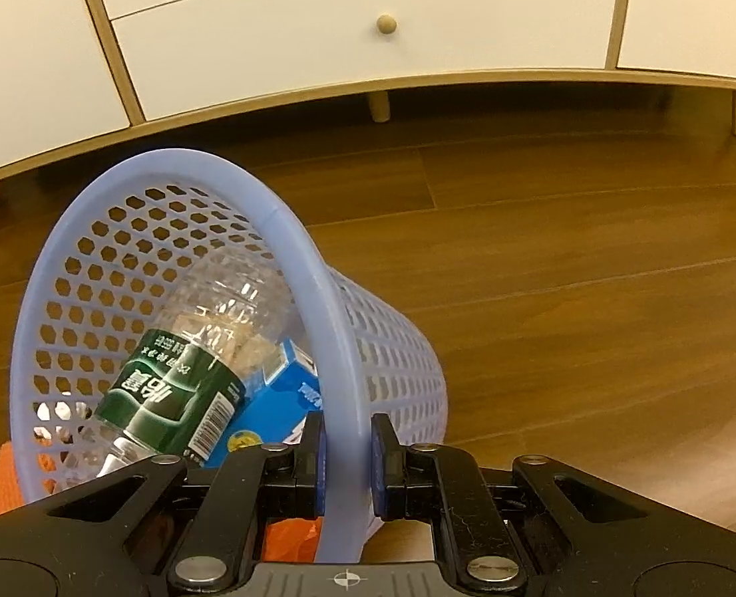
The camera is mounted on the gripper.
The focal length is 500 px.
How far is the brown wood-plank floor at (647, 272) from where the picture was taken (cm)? Approx. 49.4 cm
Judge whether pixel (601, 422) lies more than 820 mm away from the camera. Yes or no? No
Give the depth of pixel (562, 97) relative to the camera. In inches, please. Approx. 29.3 in
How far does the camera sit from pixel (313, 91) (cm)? Approx. 55.1 cm
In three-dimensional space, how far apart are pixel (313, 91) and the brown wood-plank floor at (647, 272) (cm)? Approx. 43.7 cm
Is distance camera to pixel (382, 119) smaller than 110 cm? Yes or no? Yes
